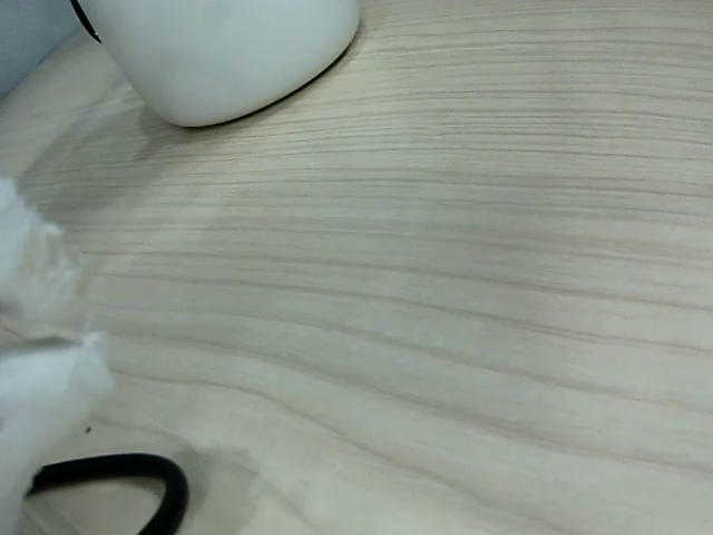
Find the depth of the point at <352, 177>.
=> The depth is 0.143 metres.
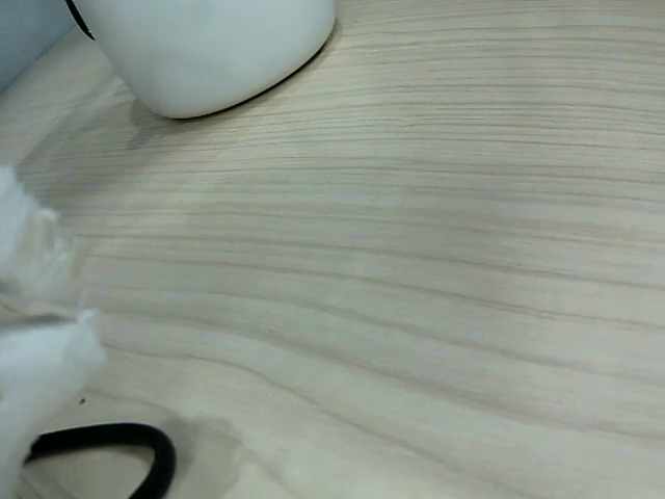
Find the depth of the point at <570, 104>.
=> The depth is 0.128 metres.
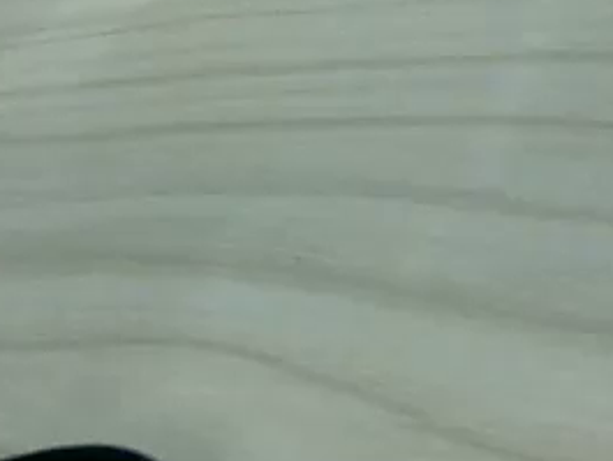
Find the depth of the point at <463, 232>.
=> The depth is 0.101 metres.
